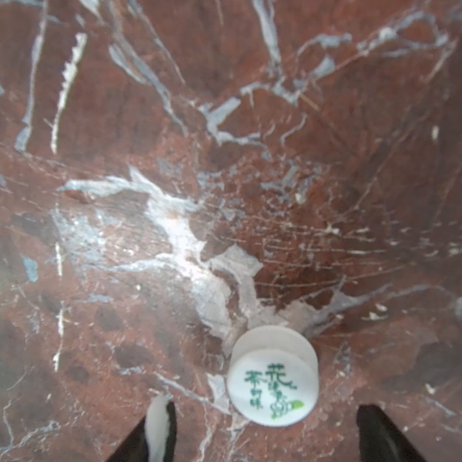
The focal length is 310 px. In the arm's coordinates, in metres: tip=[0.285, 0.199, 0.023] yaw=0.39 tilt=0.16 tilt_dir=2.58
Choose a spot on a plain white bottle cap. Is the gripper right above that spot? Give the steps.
Plain white bottle cap: at (275, 363)
Going straight down, the gripper lands at: (266, 404)
Gap right in the image ≈ 0.002 m
Gap up in the image ≈ 0.015 m
Image right, in the arm's axes = (cos(yaw), sin(yaw)) = (cos(0.39), sin(0.39)) = (0.925, 0.380)
Image up, in the arm's axes = (-sin(yaw), cos(yaw)) = (-0.380, 0.925)
Move = gap right · image right + gap up · image up = 0.002 · (0.925, 0.380) + 0.015 · (-0.380, 0.925) = (-0.004, 0.015) m
Goal = tip + move = (0.285, 0.199) + (-0.004, 0.015) = (0.281, 0.214) m
Distance to move = √((-0.004)² + 0.015²) = 0.016 m
Lined up (within 0.02 m)? 0.016 < 0.02, so yes
